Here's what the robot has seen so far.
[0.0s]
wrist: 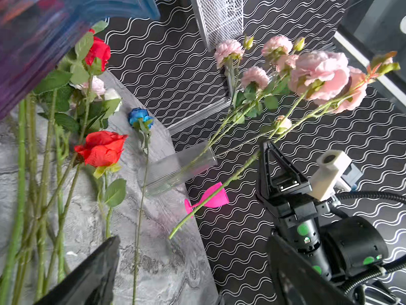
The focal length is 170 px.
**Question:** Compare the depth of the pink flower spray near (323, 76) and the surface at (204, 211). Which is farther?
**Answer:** surface at (204, 211)

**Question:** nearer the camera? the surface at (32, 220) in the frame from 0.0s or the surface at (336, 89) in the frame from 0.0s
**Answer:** surface at (32, 220) in the frame from 0.0s

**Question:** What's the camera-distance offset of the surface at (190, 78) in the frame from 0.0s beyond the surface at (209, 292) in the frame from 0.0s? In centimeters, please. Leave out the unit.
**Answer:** 13.4

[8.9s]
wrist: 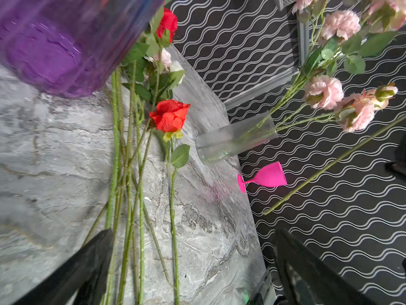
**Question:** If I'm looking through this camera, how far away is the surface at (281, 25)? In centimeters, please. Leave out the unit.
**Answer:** 61.2

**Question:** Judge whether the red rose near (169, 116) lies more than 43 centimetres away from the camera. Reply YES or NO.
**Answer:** NO

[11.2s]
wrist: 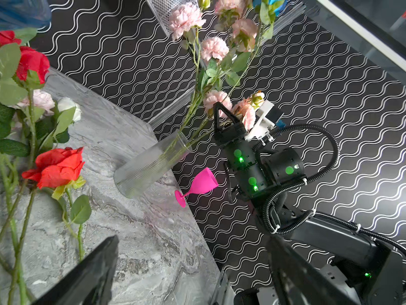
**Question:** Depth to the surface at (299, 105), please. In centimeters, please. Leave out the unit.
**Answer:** 74.2

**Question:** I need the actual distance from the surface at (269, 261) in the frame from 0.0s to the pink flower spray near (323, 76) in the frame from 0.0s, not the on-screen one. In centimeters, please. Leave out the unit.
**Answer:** 25.9

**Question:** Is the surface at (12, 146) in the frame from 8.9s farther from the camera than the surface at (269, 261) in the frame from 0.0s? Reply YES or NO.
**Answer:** YES

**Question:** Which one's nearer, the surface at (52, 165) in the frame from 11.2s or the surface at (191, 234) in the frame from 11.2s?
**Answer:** surface at (52, 165) in the frame from 11.2s

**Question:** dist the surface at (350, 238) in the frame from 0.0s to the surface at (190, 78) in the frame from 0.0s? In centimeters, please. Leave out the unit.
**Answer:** 67.9

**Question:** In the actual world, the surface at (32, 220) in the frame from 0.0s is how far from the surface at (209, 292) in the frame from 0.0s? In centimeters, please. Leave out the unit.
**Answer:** 58.8

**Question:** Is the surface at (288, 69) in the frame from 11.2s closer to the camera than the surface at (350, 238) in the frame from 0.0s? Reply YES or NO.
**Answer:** NO

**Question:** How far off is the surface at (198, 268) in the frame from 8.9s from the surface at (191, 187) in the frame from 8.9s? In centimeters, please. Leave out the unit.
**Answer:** 14.6

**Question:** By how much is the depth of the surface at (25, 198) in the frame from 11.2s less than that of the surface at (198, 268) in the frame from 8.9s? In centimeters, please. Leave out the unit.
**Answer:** 9.5

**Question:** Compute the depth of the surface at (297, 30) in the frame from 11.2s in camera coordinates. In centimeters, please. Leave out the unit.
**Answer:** 80.0

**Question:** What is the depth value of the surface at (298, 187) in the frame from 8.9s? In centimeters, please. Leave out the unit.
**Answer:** 70.3

